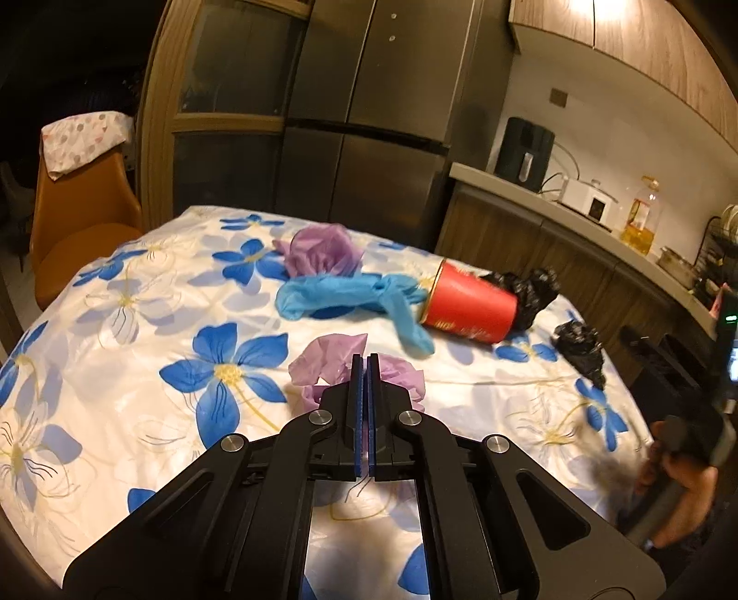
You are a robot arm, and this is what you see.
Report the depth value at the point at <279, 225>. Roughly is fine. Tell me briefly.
42cm.

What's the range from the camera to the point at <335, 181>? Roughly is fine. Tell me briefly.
Somewhere near 96cm.

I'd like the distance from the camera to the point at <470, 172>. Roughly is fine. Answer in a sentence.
The depth is 79cm.

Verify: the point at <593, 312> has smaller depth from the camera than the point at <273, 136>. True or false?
true

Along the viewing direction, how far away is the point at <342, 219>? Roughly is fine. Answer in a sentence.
The depth is 100cm.

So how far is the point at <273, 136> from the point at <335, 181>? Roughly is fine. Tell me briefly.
Roughly 43cm in a straight line.

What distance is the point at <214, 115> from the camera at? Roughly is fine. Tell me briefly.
78cm or so.

